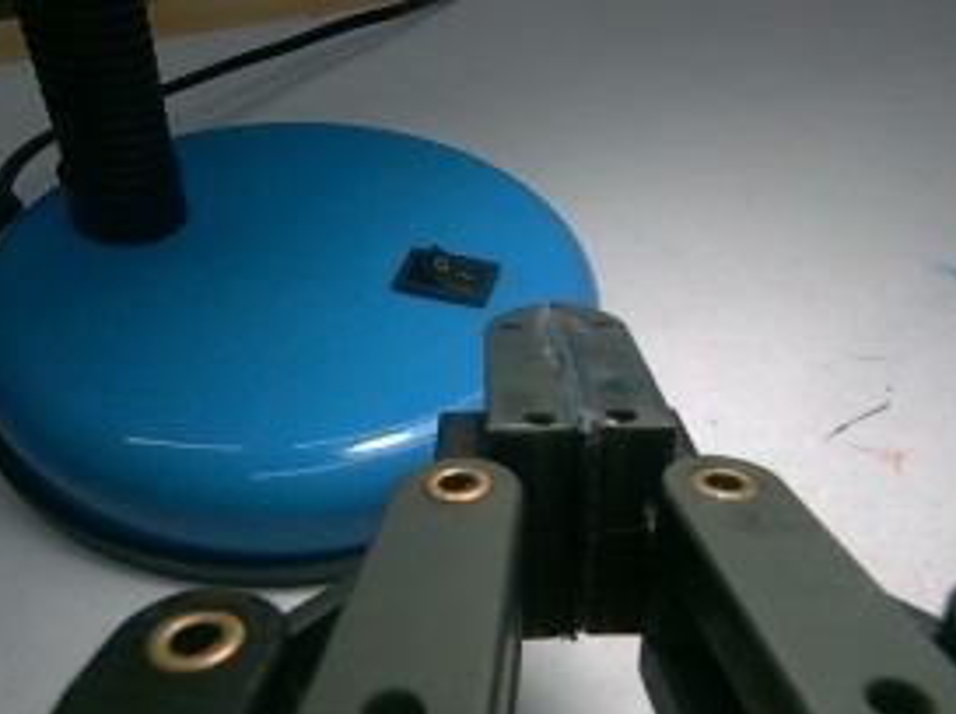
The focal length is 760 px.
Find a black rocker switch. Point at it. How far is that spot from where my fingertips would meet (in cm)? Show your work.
Where the fingertips would meet: pixel (541, 387), depth ≈ 10.8 cm
Black rocker switch: pixel (446, 274), depth ≈ 16.7 cm
Forward = object depth − fingertip depth = 16.7 − 10.8 = 5.9 cm
Right of the fingertips ≈ -1.8 cm
Down from the fingertips ≈ -2.7 cm
Distance = √(forward² + right² + down²) = √(5.9² + (-1.8)² + (-2.7)²) = 6.7 cm
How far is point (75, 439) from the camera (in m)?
0.133
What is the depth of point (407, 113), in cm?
27.5
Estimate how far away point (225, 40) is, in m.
0.301
